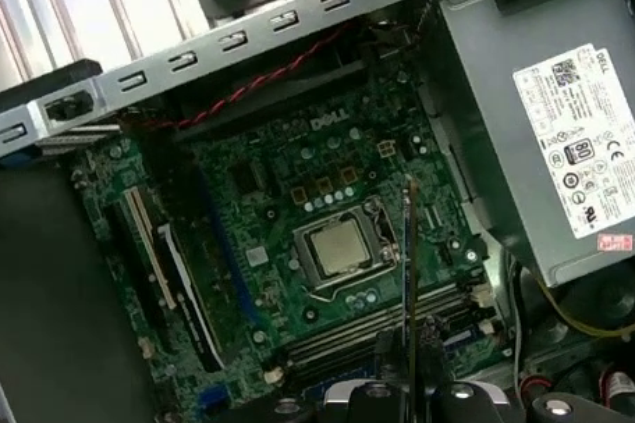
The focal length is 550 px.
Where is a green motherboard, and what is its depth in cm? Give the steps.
Pixel: (251, 241)
Edge pixels: (123, 303), (460, 208)
Apparent size = sqrt((460 - 123)**2 + (303 - 208)**2) = 350 px
Real size ~ 24.1 cm
Distance from the camera = focal length * real size / apparent size = 550 * 24.1 / 350 = 37.9 cm
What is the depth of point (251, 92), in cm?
23.5
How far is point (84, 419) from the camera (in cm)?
29.8
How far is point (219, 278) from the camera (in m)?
0.345
